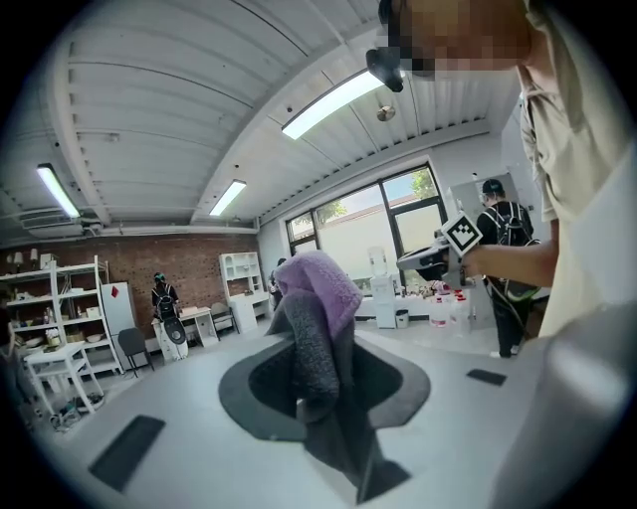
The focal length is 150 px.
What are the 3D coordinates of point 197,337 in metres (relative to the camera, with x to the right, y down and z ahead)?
(-2.758, 1.861, 2.570)

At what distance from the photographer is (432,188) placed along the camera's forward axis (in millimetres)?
2142

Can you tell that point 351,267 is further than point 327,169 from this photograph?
Yes

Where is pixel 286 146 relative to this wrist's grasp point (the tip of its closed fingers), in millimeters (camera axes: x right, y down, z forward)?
(-478, -1571, 1684)

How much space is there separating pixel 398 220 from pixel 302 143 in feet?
6.814

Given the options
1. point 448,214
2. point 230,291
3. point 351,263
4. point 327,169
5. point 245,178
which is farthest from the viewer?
point 230,291

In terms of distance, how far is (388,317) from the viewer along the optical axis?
2.163 meters

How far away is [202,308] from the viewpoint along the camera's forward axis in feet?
9.087

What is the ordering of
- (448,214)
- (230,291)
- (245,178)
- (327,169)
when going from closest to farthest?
(448,214) → (245,178) → (327,169) → (230,291)

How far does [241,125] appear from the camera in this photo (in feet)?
3.973

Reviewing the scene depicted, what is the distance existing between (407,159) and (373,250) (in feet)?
5.455

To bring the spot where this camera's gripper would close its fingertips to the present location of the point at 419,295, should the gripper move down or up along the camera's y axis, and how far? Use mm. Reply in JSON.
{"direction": "down", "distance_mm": 616}

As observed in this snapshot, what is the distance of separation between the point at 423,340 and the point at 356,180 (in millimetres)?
2778

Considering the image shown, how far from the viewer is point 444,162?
5.697ft

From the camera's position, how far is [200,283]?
300.1 centimetres

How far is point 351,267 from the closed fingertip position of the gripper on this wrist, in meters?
3.149

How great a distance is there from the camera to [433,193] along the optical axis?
214.3cm

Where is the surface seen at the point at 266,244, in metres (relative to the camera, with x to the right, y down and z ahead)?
(-1.592, -0.335, 4.300)

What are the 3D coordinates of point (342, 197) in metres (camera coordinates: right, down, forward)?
(0.499, -1.264, 3.117)

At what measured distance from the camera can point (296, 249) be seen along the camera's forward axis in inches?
160.04

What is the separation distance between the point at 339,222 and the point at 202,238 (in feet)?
11.207

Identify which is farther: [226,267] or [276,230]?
[276,230]

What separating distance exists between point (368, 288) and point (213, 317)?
3594 mm

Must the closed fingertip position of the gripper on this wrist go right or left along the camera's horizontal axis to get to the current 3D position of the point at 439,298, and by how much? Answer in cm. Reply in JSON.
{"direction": "right", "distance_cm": 154.4}

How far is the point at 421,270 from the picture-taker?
0.335 meters

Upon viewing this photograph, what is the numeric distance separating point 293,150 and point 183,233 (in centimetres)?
308.3

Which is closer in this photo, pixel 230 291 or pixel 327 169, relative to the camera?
pixel 327 169
